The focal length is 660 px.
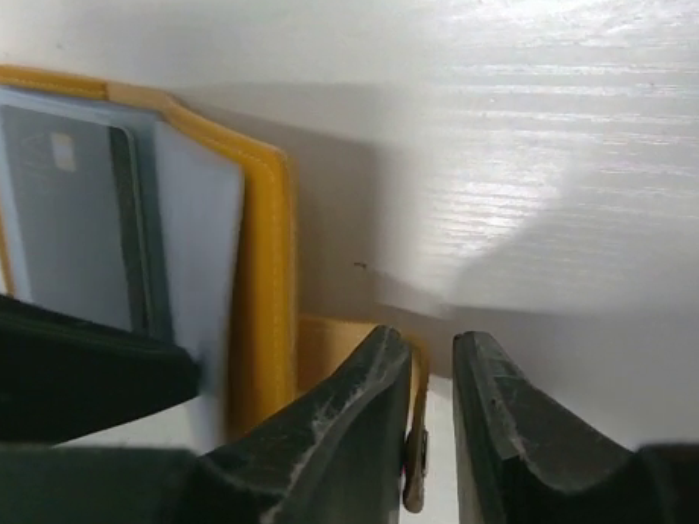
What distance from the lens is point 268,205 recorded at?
14.9cm

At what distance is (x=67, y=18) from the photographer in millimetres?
205

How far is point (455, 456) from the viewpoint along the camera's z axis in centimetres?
17.4

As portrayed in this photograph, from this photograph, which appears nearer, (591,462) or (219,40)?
(591,462)

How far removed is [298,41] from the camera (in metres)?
0.162

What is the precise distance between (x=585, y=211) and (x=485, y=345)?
0.036 meters

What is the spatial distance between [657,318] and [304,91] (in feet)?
0.325

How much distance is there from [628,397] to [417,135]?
7.7 cm

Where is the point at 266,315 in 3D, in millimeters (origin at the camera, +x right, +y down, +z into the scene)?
(-19, 13, 160)

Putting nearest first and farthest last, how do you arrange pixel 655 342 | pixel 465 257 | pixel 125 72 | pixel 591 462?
pixel 591 462
pixel 655 342
pixel 465 257
pixel 125 72

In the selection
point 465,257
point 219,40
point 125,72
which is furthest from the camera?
point 125,72

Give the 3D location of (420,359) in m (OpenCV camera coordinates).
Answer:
(0.019, 0.025, 0.168)

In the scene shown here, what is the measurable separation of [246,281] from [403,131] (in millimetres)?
52

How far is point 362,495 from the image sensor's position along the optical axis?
0.320 feet

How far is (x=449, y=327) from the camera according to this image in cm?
16.3

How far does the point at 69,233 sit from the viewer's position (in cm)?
21.3

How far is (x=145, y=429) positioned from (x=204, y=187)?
4.09 inches

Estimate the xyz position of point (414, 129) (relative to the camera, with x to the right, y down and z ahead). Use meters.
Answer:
(0.015, -0.031, 0.151)

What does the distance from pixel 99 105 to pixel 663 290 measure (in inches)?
6.20

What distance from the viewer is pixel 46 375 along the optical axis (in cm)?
18.2

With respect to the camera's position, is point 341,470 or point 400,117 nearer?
point 341,470

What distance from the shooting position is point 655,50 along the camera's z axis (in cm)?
11.7

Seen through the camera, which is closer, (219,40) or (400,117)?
(400,117)
